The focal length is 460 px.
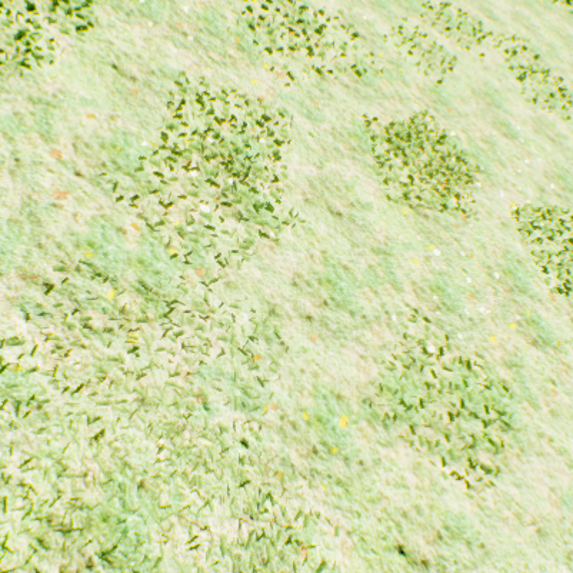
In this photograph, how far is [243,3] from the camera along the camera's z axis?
22.2 ft

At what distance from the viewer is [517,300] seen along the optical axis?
6195 mm

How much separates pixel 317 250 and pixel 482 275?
2404 millimetres

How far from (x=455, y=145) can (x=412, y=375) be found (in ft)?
13.3

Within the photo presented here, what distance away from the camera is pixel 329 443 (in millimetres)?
4105

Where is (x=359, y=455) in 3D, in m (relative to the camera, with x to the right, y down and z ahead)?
(0.64, 1.52, 4.18)

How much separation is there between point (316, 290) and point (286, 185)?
1.38m

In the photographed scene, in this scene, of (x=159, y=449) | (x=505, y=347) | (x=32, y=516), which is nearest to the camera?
(x=32, y=516)

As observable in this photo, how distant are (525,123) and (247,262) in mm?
6770

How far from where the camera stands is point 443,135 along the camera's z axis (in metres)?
7.22

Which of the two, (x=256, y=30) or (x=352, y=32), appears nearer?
(x=256, y=30)

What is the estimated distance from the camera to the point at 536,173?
8001 mm

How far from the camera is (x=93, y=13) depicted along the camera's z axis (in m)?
5.30

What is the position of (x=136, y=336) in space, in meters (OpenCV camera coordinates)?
(-1.26, 0.42, 3.72)

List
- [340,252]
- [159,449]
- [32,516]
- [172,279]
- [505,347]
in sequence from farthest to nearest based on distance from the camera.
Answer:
[505,347] > [340,252] > [172,279] > [159,449] > [32,516]

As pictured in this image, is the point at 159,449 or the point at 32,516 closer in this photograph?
the point at 32,516

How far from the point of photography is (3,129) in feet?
13.5

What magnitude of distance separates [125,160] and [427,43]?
21.8 ft

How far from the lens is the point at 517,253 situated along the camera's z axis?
6692 millimetres

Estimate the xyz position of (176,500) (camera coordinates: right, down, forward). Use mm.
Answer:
(-829, 1599, 3344)

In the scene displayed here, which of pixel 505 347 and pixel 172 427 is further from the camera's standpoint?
pixel 505 347

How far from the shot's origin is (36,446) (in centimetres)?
310

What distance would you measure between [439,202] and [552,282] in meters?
1.95
